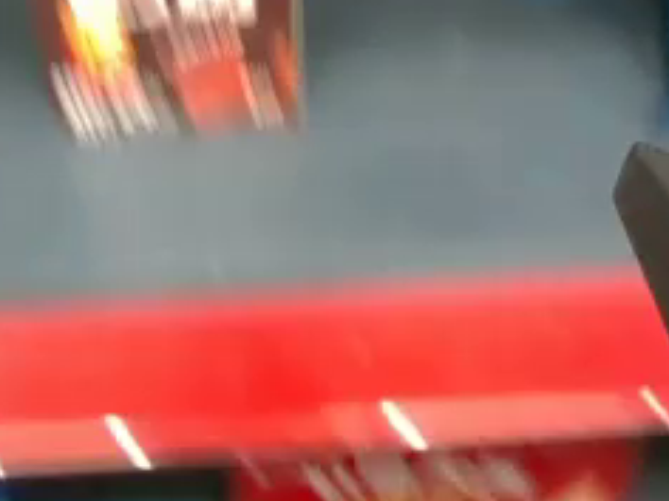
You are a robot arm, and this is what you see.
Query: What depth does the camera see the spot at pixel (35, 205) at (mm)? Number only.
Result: 280
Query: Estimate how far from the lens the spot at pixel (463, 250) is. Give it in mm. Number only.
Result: 270
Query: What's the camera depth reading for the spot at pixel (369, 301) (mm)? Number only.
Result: 261
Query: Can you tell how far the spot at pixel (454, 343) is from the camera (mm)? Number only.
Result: 264
